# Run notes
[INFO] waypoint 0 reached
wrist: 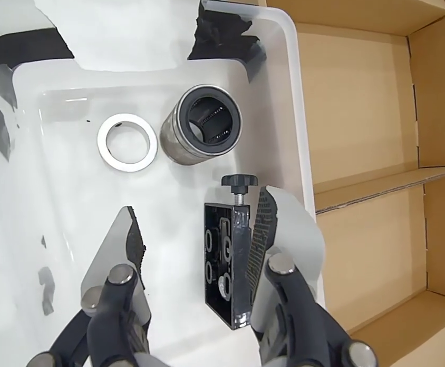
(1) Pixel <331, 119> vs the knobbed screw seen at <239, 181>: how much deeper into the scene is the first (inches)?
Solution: About 3.9 inches.
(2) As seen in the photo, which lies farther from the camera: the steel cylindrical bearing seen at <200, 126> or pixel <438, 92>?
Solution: Pixel <438, 92>.
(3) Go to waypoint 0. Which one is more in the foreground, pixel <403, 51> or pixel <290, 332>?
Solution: Pixel <290, 332>.
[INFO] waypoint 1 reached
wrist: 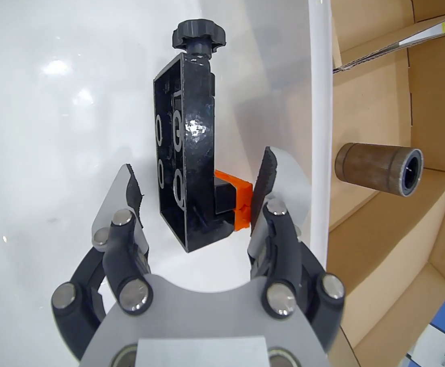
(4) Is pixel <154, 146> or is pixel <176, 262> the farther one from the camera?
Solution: Pixel <176, 262>.
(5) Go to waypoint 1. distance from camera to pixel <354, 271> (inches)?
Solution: About 8.9 inches.
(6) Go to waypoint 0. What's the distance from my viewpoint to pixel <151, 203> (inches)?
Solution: About 9.3 inches.
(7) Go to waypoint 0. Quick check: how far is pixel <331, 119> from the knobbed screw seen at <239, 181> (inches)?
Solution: About 6.9 inches.
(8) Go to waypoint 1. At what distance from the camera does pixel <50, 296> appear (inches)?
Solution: About 5.7 inches.
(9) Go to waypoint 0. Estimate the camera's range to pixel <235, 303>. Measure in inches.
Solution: About 8.0 inches.
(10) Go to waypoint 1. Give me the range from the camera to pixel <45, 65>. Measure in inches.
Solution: About 4.1 inches.
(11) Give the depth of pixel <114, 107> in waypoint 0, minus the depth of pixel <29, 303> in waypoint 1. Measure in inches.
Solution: 3.5 inches.
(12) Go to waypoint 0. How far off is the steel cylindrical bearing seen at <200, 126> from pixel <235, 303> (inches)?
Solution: About 6.2 inches.
